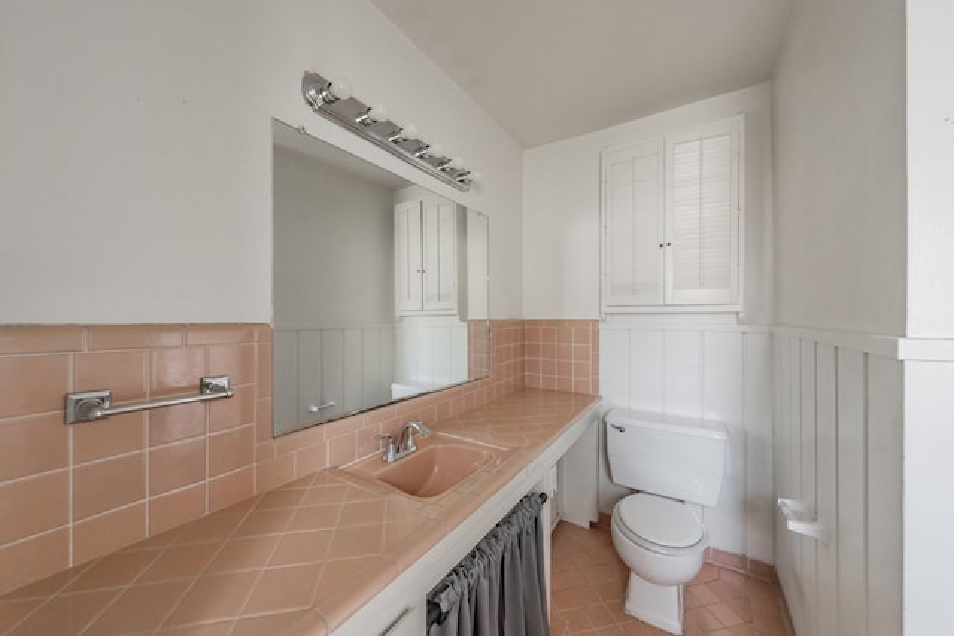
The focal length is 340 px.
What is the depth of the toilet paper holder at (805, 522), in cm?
102.2
